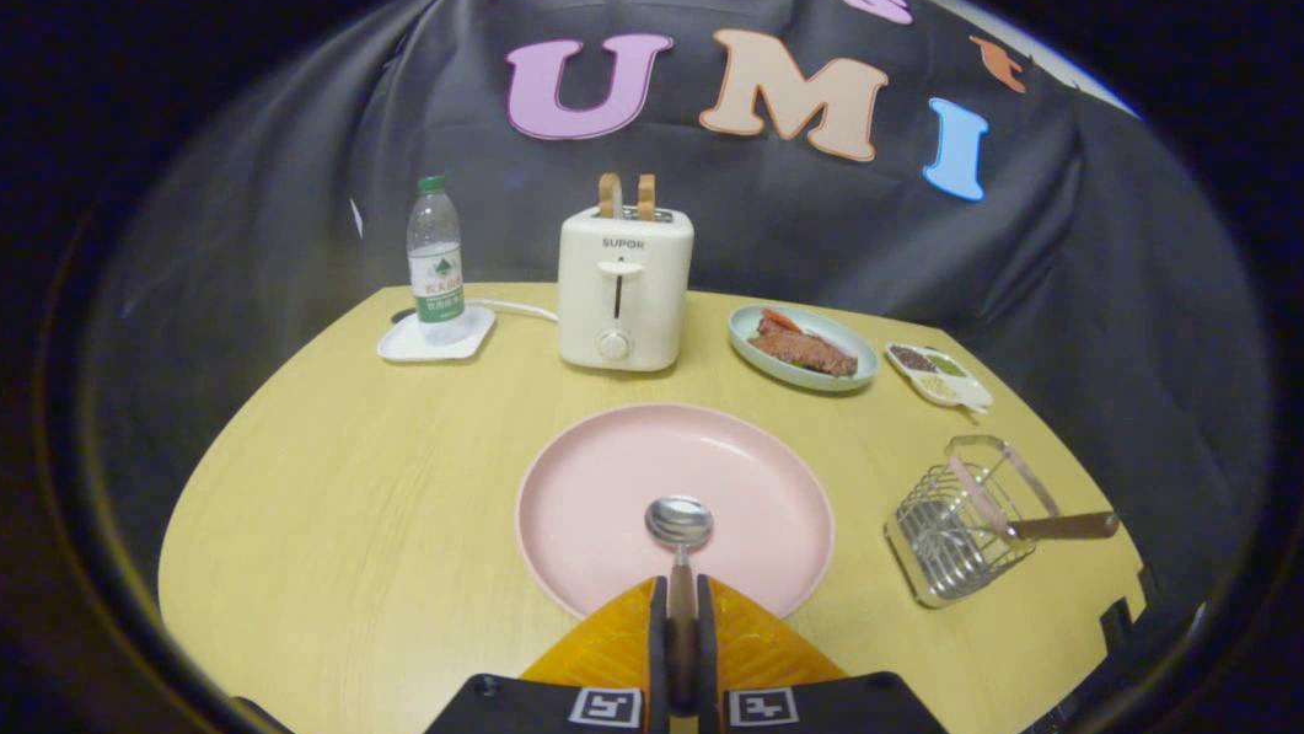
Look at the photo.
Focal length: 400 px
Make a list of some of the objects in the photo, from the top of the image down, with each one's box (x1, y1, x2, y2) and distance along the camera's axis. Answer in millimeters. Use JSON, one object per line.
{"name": "white toaster", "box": [558, 173, 694, 371], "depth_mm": 311}
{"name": "plastic water bottle", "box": [407, 175, 469, 345], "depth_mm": 309}
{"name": "cooked steak", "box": [748, 316, 857, 376], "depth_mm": 435}
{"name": "white divided sauce dish", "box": [884, 343, 994, 413], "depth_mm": 501}
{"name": "pink plate", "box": [516, 403, 835, 617], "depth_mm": 257}

